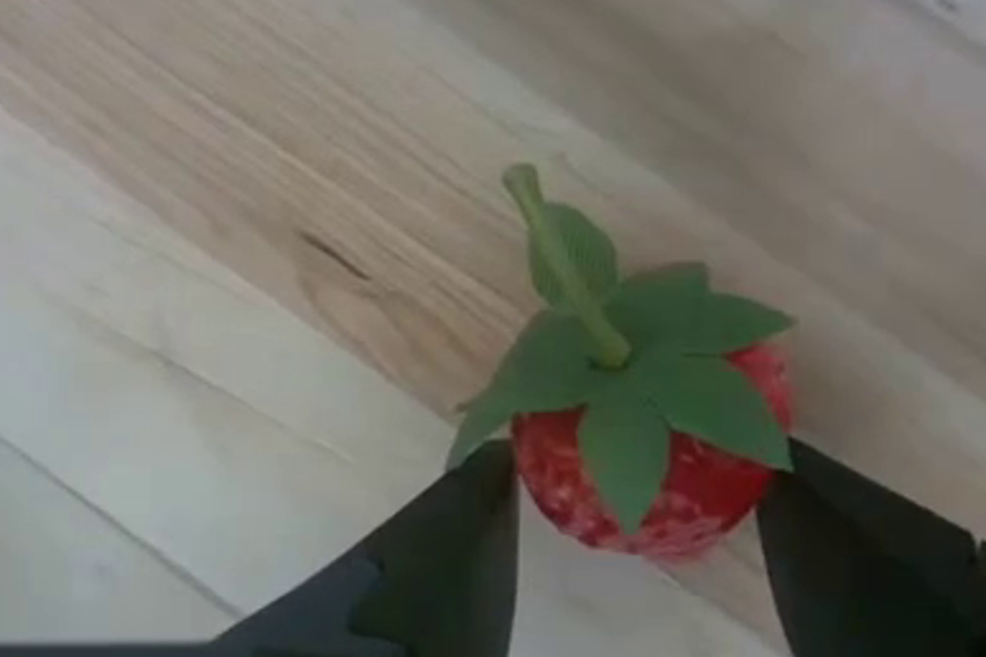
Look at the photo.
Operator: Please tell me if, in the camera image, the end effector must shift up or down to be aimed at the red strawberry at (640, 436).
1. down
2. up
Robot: 2
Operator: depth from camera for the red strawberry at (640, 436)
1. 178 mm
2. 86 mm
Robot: 2
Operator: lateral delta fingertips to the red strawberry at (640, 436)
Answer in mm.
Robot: Left: 2 mm.
